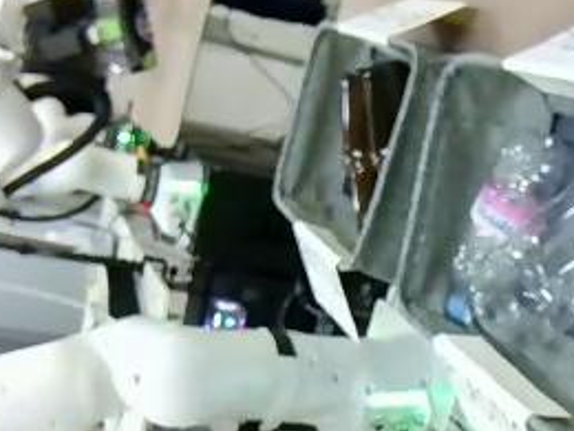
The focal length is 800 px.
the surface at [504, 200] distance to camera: 23.8 inches
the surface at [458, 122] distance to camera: 25.6 inches
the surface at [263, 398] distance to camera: 35.3 inches
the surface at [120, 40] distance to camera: 37.7 inches
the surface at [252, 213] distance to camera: 83.1 inches
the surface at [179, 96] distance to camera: 76.3 inches
